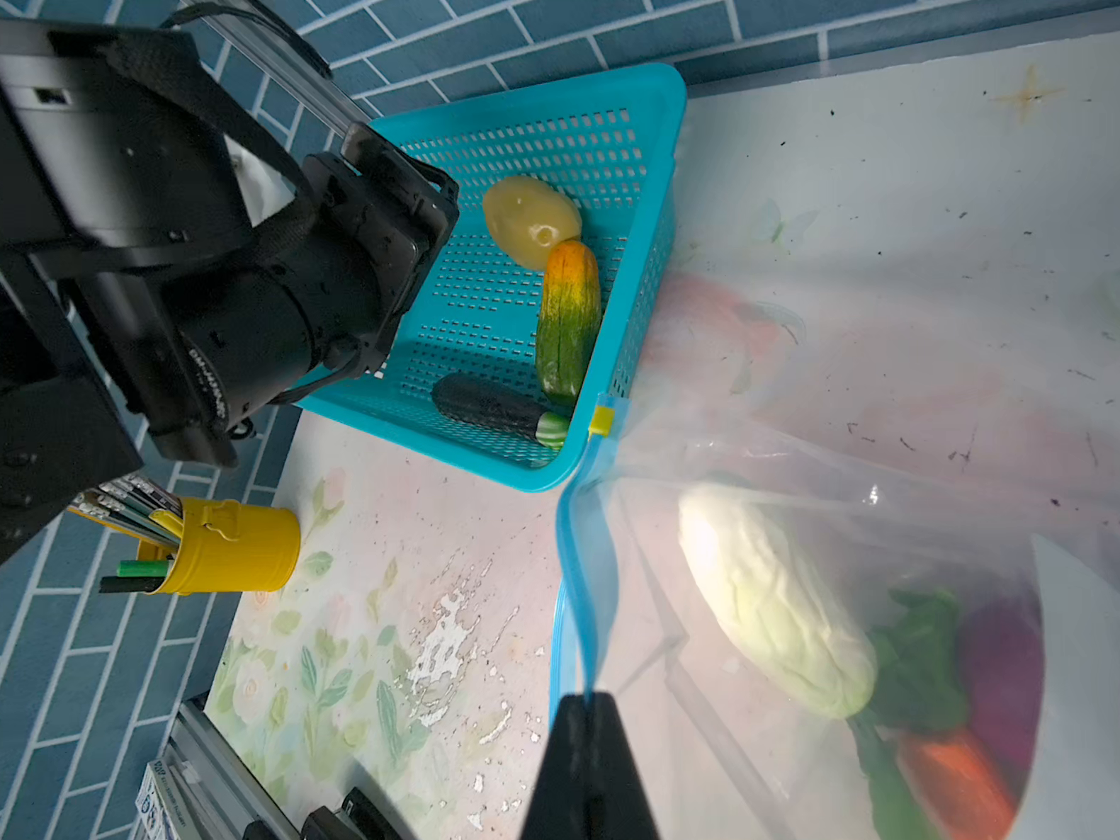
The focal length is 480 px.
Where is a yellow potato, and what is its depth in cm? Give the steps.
Location: (534, 219)
Endpoints: (496, 183), (555, 245)
Size in pixels = sqrt((555 - 496)^2 + (245 - 183)^2) = 86 px
True size ≈ 6.8 cm
Distance = focal length * true size / size in pixels = 480 * 6.8 / 86 = 38.0 cm
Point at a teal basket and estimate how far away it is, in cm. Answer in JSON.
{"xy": [586, 134], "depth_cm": 36.2}
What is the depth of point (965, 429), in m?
0.275
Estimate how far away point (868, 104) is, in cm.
34.0
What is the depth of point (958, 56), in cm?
32.4
